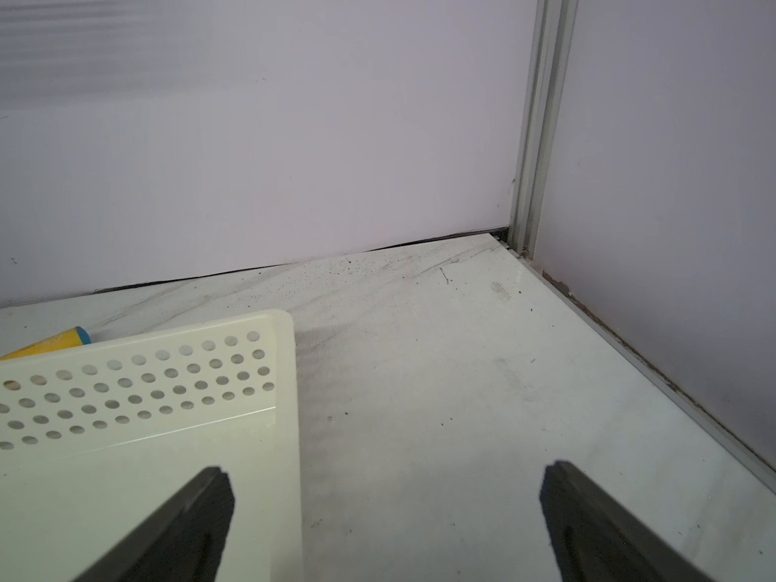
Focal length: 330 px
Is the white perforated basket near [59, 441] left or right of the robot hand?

Left

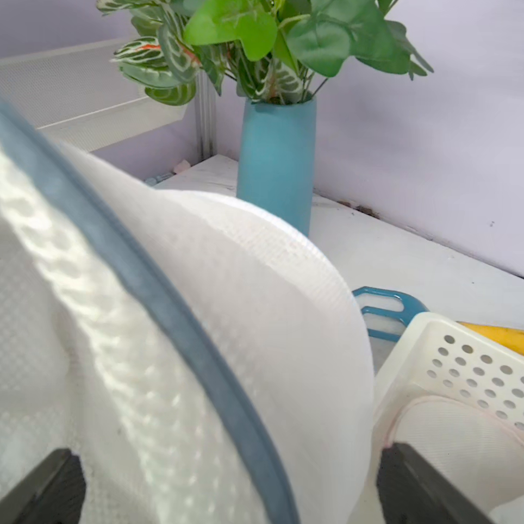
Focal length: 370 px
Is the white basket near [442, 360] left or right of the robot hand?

Right

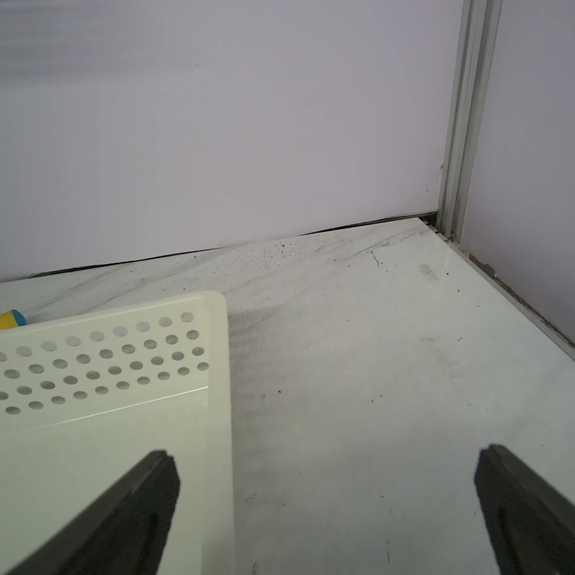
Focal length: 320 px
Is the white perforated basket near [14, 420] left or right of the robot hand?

Left

